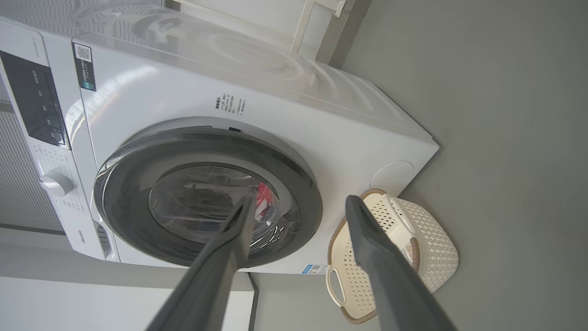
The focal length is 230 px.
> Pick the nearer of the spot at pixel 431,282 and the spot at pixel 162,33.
The spot at pixel 431,282
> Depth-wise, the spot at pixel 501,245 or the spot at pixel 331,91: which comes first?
The spot at pixel 501,245
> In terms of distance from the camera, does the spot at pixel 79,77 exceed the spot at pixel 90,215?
No
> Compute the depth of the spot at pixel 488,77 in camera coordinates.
44.7 centimetres
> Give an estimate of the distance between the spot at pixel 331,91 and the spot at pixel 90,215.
63.0 centimetres
